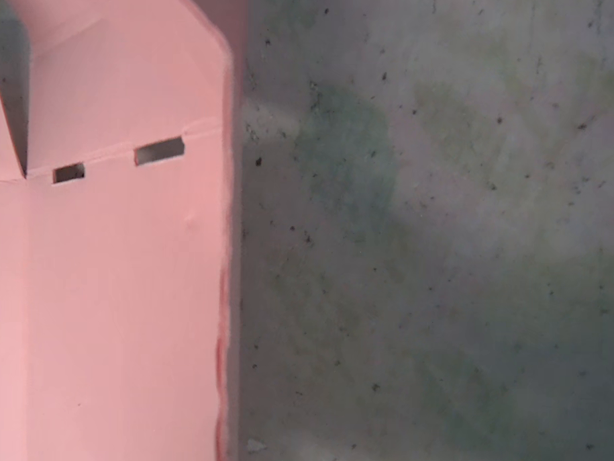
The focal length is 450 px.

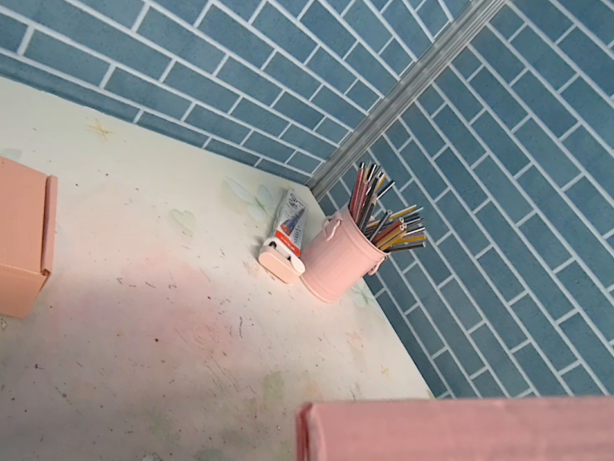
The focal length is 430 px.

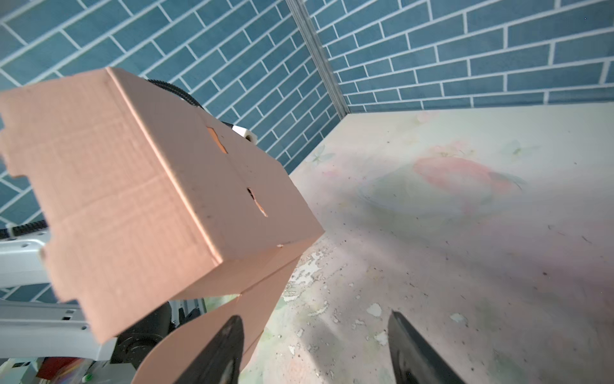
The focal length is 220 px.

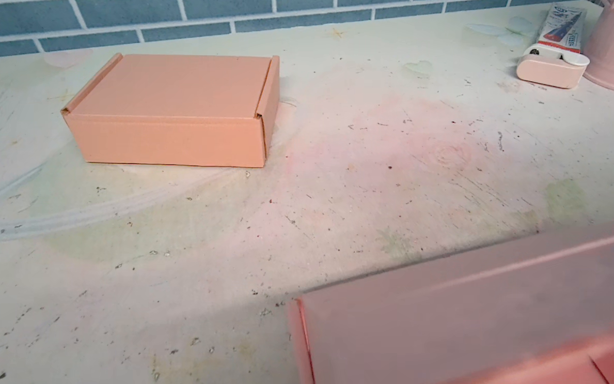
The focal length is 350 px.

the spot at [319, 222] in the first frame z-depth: 15.9 cm
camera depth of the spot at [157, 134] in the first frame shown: 12.0 cm
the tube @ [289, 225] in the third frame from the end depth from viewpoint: 70.0 cm
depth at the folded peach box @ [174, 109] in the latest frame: 28.2 cm
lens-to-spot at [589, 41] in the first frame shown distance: 16.6 cm
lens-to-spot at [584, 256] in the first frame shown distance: 15.9 cm
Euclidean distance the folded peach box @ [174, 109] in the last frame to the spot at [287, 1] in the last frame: 31.9 cm
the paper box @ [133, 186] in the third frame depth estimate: 7.7 cm
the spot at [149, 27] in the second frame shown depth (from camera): 54.9 cm
